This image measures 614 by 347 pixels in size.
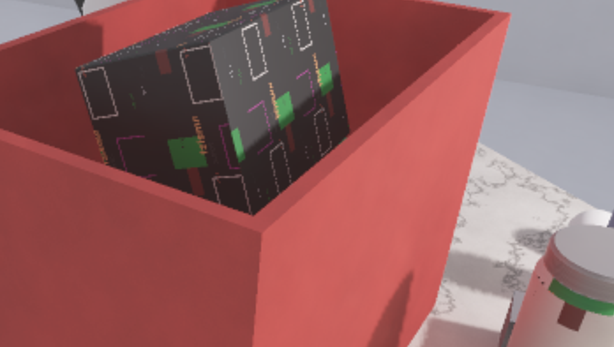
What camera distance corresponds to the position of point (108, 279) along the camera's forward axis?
266mm

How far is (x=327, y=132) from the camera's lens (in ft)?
1.243

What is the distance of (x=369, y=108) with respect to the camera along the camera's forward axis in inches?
20.60

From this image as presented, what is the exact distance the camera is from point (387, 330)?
0.439 meters

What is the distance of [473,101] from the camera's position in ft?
1.481

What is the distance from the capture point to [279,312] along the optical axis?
259 mm
